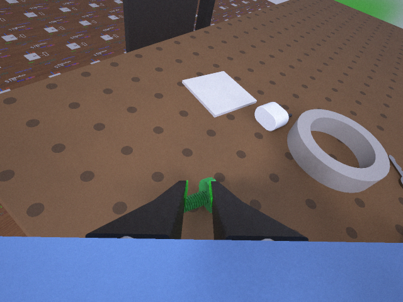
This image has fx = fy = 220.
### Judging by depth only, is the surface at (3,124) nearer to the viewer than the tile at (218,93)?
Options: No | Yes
Yes

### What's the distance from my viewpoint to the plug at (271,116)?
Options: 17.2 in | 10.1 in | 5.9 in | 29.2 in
10.1 in

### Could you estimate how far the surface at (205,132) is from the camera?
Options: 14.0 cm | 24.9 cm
24.9 cm

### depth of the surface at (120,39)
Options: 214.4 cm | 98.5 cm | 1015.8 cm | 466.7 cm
214.4 cm

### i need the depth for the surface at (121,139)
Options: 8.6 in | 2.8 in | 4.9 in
8.6 in

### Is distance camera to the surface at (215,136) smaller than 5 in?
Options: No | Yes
No

